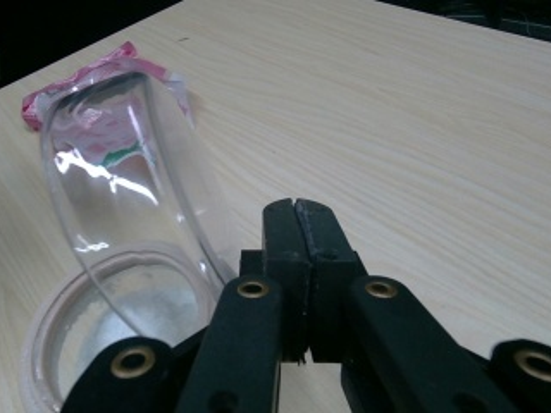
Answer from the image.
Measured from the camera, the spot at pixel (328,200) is 29 cm away.
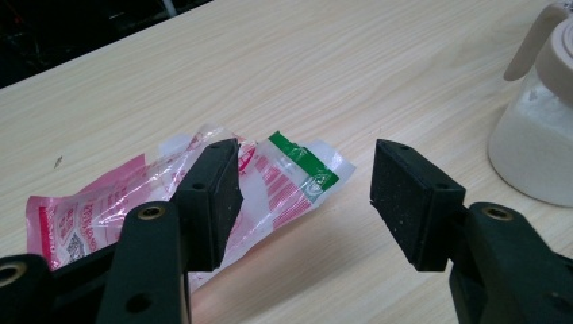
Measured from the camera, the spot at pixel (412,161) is 9 cm away.
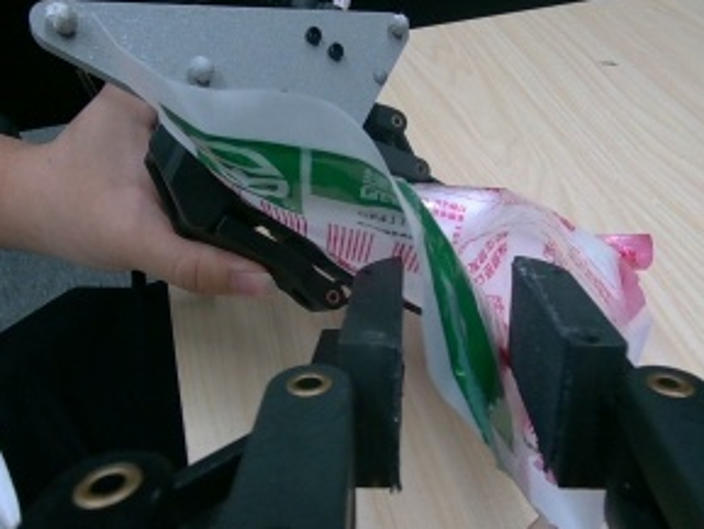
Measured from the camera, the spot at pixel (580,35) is 47 cm away.
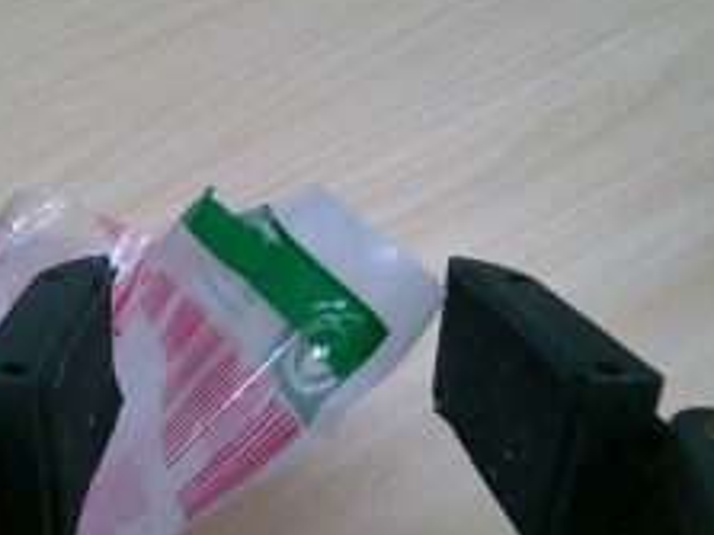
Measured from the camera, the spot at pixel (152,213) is 26 cm away.
